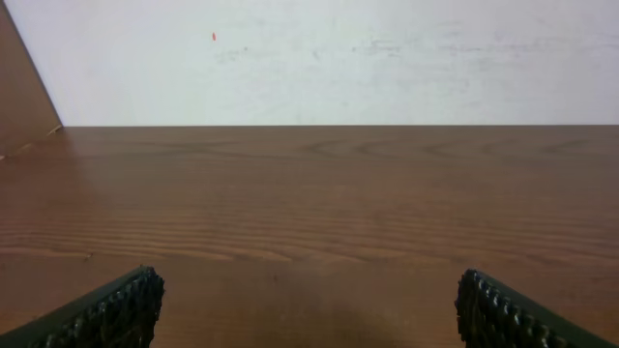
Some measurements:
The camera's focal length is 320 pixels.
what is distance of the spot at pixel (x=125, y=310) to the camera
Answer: 3.2 inches
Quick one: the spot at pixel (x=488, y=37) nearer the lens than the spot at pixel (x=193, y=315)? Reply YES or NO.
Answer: NO
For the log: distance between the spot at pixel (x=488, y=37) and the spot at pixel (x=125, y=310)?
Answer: 24.5 inches
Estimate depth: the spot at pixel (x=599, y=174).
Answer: 17.6 inches
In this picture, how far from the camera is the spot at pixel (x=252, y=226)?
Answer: 14.5 inches
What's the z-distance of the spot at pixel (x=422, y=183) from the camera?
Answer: 17.3 inches
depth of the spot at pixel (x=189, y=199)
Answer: 16.4 inches
